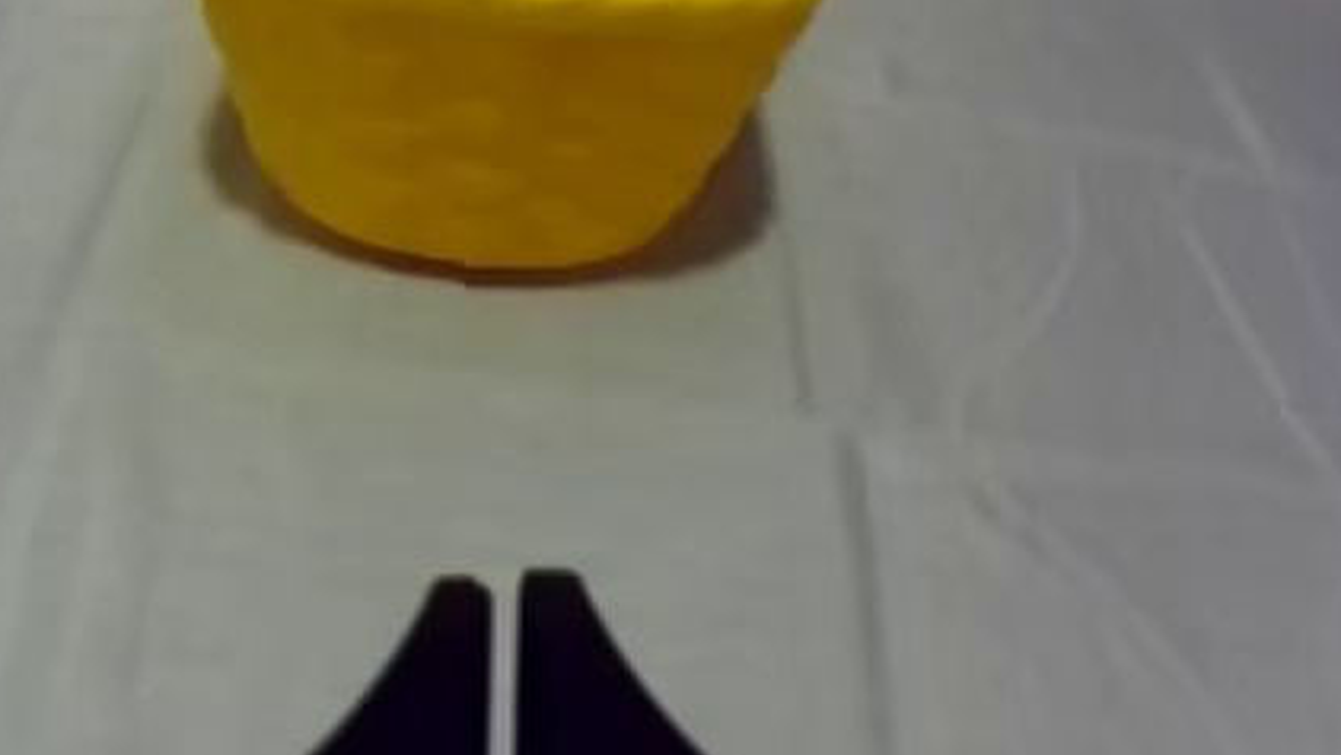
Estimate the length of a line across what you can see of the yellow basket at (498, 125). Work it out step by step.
Physical size: about 15.4 cm
Edge pixels: (211, 27), (801, 27)
Apparent size = 801 - 211 = 590 px
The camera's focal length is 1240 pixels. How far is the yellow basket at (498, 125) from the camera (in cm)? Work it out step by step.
Depth = focal length * physical size / apparent size = 1240 * 15.4 / 590 = 32.4 cm
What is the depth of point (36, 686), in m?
0.262
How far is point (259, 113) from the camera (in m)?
0.332
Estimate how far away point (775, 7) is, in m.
0.296
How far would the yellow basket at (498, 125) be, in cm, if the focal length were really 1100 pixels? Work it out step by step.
Depth = focal length * physical size / apparent size = 1100 * 15.4 / 590 = 28.7 cm
